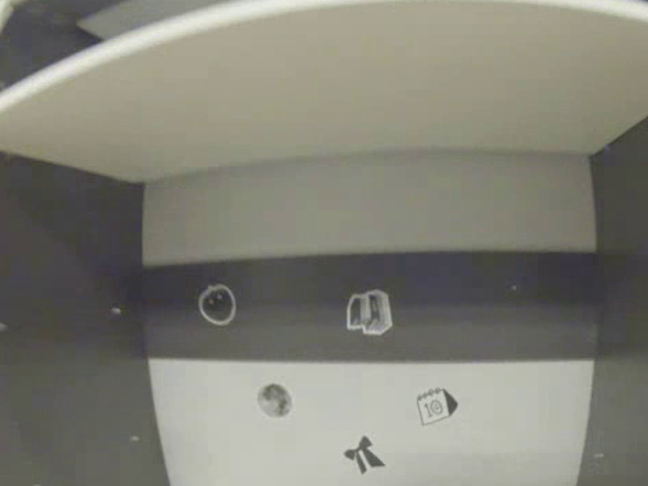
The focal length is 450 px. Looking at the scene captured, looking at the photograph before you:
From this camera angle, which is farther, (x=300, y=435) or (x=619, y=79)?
(x=300, y=435)

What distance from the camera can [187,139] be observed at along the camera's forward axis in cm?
37.7

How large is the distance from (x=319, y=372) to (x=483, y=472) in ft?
0.69

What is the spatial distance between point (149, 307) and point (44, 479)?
0.819 feet

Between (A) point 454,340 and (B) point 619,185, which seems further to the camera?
(A) point 454,340

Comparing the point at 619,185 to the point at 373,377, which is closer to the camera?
the point at 619,185

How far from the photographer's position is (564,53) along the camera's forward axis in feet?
0.70

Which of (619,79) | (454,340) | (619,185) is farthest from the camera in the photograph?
(454,340)

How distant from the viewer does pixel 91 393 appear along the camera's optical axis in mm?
370

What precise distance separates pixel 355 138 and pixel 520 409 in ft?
1.10

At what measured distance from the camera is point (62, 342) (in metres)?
0.35

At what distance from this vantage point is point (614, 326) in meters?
0.33

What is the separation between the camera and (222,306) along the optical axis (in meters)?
0.46

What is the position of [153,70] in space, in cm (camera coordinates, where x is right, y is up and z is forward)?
(-10.7, 12.8, 24.5)

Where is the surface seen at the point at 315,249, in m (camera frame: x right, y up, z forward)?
(-0.008, -0.007, 0.444)

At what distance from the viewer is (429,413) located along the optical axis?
391mm

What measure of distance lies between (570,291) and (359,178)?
24.3cm

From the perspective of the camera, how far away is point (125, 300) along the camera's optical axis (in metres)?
0.45

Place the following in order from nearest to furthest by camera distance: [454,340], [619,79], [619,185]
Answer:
[619,79]
[619,185]
[454,340]

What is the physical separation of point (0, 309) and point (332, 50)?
0.32 m

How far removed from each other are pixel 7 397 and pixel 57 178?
225 mm

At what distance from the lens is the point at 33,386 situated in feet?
0.98

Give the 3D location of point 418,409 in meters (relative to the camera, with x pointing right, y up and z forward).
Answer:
(0.093, -0.183, 0.395)
